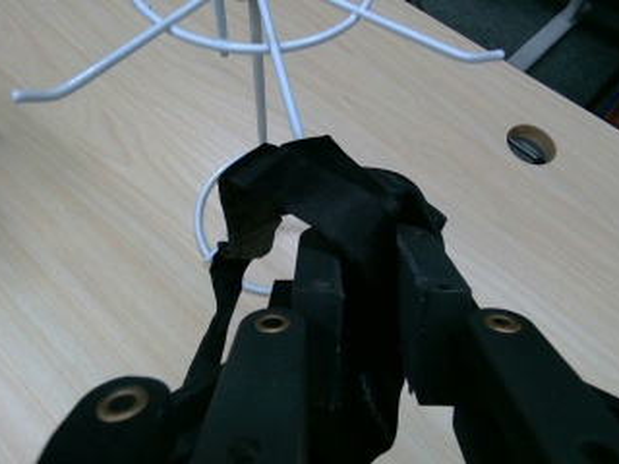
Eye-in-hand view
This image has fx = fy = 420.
**Question:** whether the strap at <324, 190> is farther from the viewer than point <498, 354>
Write 1 for yes and 0 for no.
**Answer:** 1

**Question:** Please estimate how far point <167, 124> lies from the strap at <324, 190>. Reply in plain English.
**Answer:** A straight line from point <167, 124> to the strap at <324, 190> would be 13.1 inches long.

**Question:** How far does point <124, 116> sit from point <95, 335>? Reply in plain English.
**Answer:** The distance of point <95, 335> from point <124, 116> is about 7.9 inches.

**Question:** Is point <136, 176> further away from the camera than point <88, 383>? Write 1 for yes and 0 for no.
**Answer:** 1

**Question:** Report the depth value at point <337, 182>. Reply in plain English.
**Answer:** By my estimate, point <337, 182> is 3.9 inches from the camera.

**Question:** Estimate the distance from the camera to point <95, 335>. Reply in plain English.
**Answer:** Point <95, 335> appears at a camera distance of 11.9 inches.

